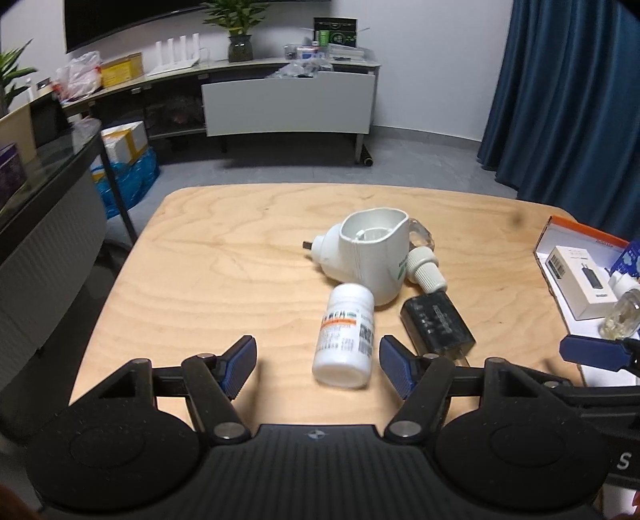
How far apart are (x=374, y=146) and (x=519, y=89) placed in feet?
2.700

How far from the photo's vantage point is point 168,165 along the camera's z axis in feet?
3.941

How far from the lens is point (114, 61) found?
0.863 m

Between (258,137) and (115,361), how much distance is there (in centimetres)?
144.5

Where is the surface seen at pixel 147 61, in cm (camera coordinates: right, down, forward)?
(-84.2, -104.4, 101.0)

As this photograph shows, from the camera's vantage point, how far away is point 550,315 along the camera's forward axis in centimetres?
20.8

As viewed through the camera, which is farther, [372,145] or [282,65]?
[372,145]

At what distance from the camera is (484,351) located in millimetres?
185

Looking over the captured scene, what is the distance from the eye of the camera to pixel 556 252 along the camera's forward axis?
0.231 m

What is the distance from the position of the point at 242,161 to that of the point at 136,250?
1.085 meters

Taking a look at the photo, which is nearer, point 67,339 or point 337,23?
point 67,339

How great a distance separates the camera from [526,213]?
0.328 meters

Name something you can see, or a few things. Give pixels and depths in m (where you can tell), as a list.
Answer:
- wooden table [224,264]: 0.238 m
- white pill bottle [346,340]: 0.155 m
- dark counter [48,192]

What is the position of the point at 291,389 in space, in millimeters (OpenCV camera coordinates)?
(-16, 68, 167)

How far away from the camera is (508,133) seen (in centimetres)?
118.2

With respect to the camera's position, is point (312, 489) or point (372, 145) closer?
point (312, 489)

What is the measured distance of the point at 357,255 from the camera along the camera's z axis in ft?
0.584

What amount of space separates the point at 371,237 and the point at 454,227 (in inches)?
5.85
